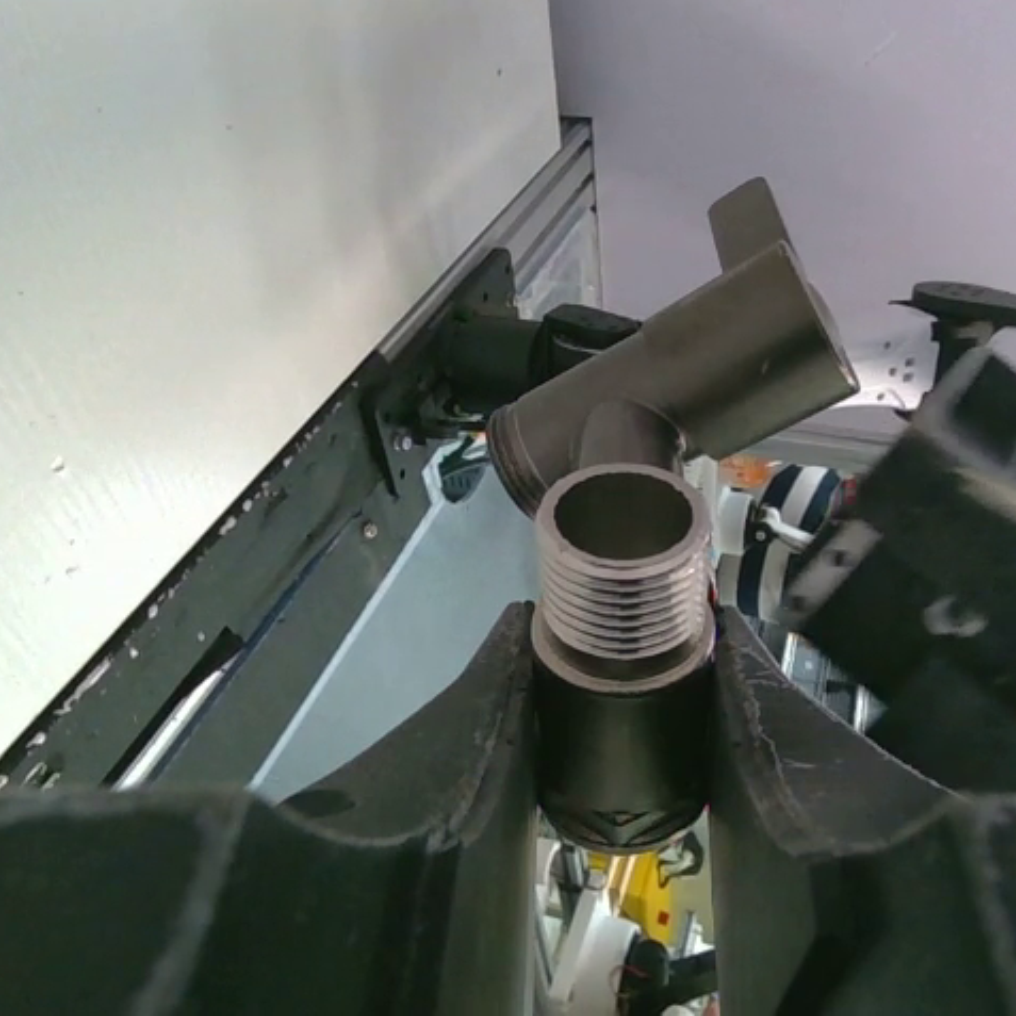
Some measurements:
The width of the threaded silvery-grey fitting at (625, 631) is 0.8in.
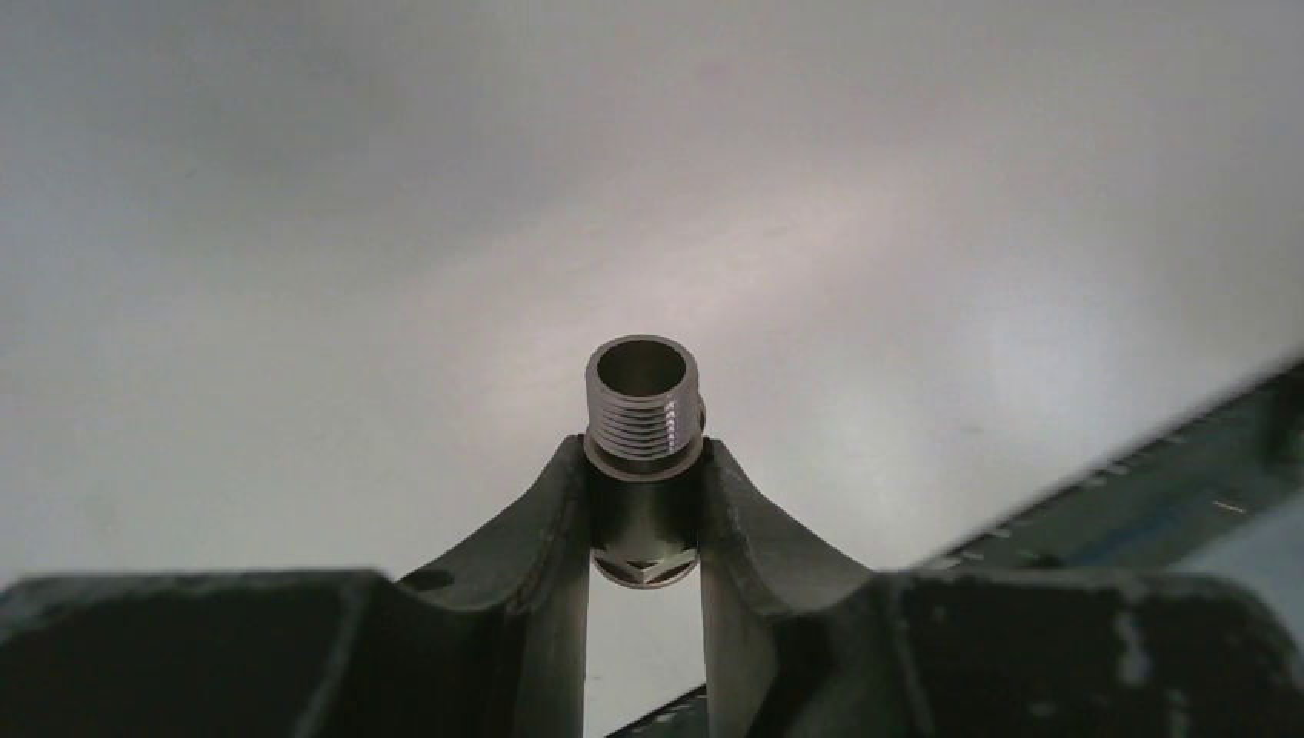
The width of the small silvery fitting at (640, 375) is 0.8in.
